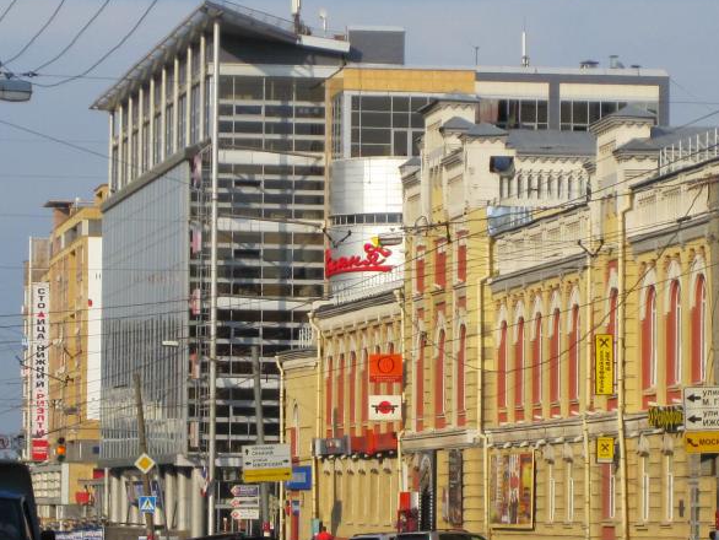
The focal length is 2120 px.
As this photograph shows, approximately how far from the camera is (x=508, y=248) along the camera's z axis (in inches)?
2715

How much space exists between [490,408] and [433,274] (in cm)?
716

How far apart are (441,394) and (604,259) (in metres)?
16.9

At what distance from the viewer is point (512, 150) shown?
73909 mm

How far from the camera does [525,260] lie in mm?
67210

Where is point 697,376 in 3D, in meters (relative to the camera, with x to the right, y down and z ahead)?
(8.48, 2.67, 53.52)

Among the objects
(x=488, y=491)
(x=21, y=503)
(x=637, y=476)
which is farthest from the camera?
(x=488, y=491)

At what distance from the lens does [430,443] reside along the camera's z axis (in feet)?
250

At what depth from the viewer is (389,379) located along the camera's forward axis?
3110 inches

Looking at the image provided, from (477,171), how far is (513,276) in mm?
6187

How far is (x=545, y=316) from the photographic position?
214 ft

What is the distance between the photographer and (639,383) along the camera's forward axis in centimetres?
5770

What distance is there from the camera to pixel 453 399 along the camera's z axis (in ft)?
242

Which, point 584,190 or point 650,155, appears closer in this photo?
point 650,155

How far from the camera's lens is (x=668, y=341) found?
182ft

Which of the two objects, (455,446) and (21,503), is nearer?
(21,503)

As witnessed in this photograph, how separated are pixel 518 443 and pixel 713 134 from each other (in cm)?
1633

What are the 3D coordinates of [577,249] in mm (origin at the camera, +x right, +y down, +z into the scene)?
(6369, -588, 62379)

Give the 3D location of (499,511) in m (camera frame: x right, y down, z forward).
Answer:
(4.54, 7.79, 68.55)

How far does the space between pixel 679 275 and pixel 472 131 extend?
64.2 ft

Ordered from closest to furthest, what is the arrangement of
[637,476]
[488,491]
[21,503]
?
[21,503]
[637,476]
[488,491]

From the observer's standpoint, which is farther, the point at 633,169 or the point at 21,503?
the point at 633,169

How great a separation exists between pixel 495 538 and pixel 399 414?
11.2m
